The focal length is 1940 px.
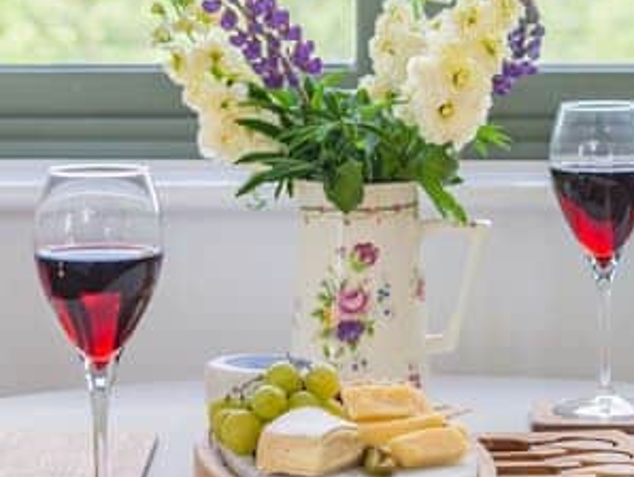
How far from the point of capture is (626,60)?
2.30m

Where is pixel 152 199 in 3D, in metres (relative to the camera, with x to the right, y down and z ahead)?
(-0.10, -0.02, 1.15)

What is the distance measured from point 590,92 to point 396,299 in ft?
2.59

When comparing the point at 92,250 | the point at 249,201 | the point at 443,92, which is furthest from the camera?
the point at 249,201

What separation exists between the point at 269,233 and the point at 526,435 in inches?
30.5

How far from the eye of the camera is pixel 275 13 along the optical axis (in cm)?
158

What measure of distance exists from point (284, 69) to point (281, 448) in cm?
48

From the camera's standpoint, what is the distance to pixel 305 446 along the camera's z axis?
1183 mm

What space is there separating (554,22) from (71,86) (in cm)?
58

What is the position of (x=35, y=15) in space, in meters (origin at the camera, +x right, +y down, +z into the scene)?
(-0.34, -0.27, 2.37)

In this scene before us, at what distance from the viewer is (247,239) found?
2194mm

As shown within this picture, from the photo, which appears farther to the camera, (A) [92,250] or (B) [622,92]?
(B) [622,92]

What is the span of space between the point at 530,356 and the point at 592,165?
624mm

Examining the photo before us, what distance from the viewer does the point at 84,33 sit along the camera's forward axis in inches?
93.1

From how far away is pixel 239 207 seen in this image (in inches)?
85.8

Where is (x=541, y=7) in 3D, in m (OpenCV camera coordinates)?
(0.27, -0.28, 2.30)

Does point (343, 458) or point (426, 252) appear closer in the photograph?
point (343, 458)

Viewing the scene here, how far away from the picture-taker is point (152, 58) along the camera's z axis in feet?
7.78

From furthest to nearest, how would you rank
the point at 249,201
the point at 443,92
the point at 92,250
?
the point at 249,201, the point at 443,92, the point at 92,250

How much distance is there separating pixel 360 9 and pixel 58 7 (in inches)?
14.7

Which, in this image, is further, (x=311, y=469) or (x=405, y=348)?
(x=405, y=348)

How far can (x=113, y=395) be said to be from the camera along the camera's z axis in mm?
1759

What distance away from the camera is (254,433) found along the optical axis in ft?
4.05
